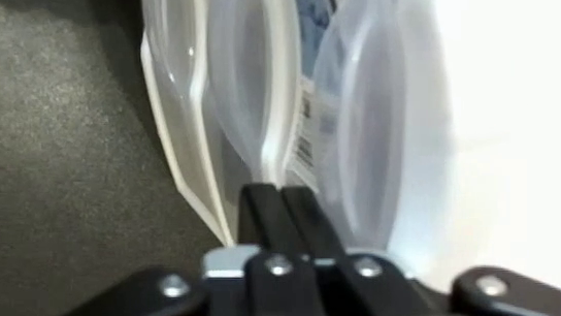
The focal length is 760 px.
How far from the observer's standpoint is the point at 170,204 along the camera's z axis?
0.32m

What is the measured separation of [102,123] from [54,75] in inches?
1.11

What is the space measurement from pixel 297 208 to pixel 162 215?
0.17 meters

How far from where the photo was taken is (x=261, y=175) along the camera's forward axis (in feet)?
0.65

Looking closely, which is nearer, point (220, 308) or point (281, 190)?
point (220, 308)

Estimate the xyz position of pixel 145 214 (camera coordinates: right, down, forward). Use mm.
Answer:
(-58, 24, 320)

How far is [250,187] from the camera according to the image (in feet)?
0.56

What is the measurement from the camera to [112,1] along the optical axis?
0.925 ft

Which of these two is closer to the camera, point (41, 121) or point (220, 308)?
point (220, 308)

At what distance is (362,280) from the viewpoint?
12.7 centimetres

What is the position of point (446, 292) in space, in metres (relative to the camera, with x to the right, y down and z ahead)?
(0.032, 0.026, 0.155)

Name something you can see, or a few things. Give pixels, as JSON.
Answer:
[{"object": "label", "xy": [306, 143]}]

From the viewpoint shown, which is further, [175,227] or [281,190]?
[175,227]

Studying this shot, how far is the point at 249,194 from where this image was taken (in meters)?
0.17

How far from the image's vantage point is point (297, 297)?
119 mm

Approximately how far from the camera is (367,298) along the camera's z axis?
0.399ft

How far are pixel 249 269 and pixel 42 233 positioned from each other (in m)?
0.19

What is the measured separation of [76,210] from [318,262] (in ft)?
0.63
